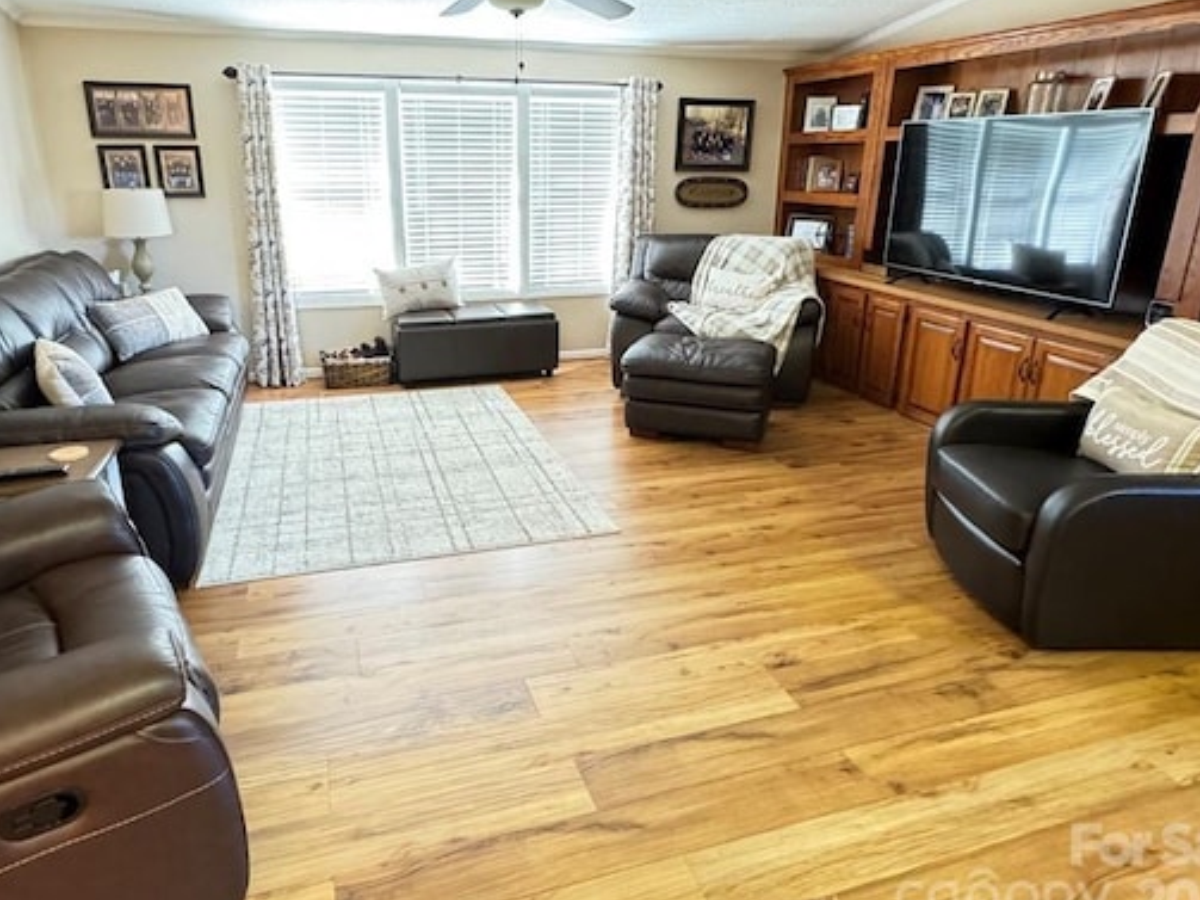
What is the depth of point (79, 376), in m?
2.762
